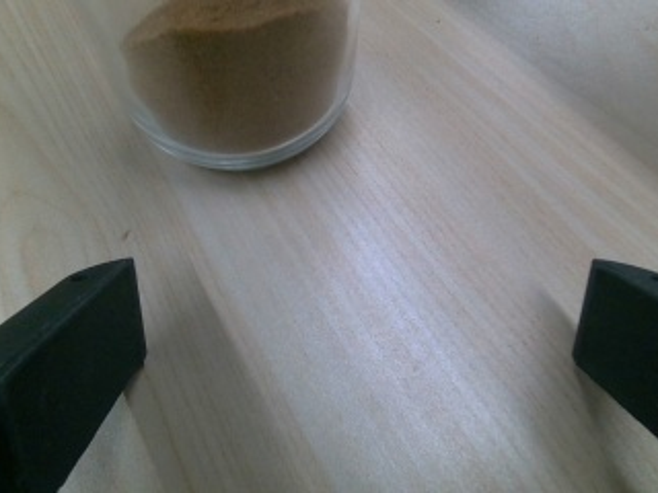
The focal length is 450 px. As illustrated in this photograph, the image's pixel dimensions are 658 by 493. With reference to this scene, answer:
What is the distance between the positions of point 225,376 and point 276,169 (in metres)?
0.071

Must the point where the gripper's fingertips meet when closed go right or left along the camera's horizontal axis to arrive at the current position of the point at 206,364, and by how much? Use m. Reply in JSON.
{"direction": "left", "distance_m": 0.040}

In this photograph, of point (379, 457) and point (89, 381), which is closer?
point (89, 381)

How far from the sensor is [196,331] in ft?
0.418

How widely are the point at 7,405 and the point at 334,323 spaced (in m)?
0.085

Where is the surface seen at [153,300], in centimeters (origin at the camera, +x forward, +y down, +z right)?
(13.0, 1.6, -5.2)

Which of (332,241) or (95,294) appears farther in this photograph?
(332,241)

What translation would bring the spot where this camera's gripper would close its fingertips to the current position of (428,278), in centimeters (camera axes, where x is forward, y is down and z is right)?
(2.2, 0.1, 2.4)

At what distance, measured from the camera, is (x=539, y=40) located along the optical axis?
18.4 cm

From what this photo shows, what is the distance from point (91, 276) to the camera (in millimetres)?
83

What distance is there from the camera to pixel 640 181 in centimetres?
15.1

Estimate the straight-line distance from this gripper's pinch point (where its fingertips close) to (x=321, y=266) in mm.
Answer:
27

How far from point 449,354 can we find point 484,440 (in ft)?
0.077

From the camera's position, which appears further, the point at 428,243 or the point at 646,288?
the point at 428,243

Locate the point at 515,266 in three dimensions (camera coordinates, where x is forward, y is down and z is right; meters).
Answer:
(0.136, 0.006, 0.056)

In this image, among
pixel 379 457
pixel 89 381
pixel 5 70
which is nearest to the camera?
pixel 89 381

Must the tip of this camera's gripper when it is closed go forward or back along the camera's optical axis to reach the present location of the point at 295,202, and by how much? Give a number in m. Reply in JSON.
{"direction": "forward", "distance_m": 0.035}

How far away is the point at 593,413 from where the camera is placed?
0.105m

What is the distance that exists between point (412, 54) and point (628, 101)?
0.267 feet

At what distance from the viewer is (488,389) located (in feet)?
0.402

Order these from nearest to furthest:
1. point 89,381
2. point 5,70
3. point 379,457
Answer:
point 89,381
point 379,457
point 5,70

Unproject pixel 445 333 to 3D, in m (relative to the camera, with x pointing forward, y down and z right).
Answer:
(0.128, 0.025, 0.033)

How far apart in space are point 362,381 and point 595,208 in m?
0.094

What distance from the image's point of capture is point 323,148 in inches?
6.16

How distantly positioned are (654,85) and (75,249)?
216 mm

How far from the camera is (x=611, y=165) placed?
0.153 m

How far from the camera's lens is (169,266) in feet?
0.452
